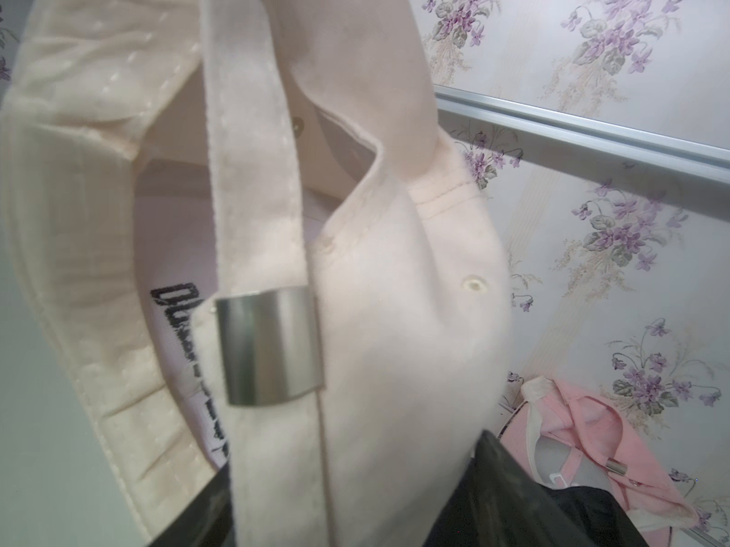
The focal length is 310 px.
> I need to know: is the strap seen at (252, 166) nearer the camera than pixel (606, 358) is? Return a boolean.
True
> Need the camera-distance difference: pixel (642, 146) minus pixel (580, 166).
Something like -7.4 centimetres.
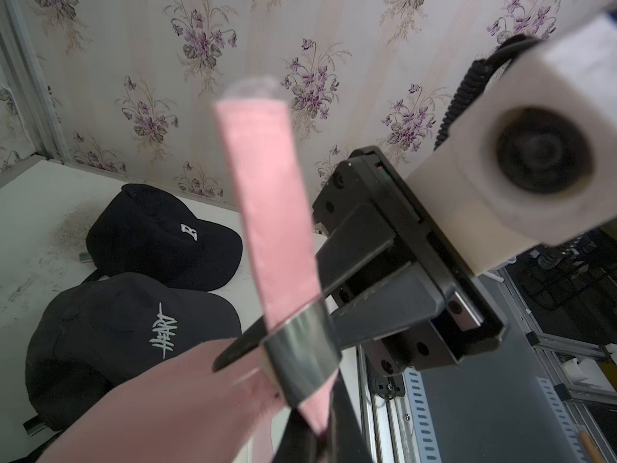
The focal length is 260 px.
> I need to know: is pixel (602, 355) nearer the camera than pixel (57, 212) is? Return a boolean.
False
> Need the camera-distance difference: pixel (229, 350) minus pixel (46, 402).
Something like -22.4 centimetres.
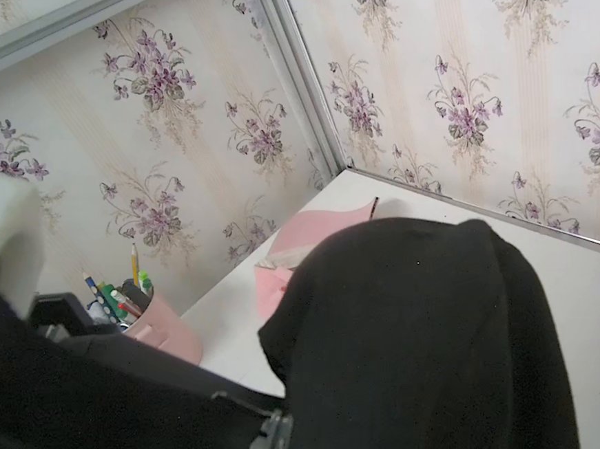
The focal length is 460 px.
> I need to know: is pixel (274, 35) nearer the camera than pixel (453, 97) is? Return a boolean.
False
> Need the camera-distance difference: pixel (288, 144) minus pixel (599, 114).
Something like 42.0 centimetres.
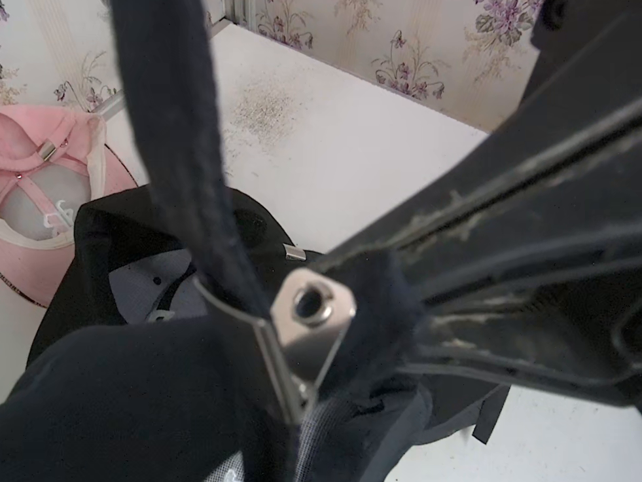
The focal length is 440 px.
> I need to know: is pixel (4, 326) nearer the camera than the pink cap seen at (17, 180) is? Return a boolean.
True
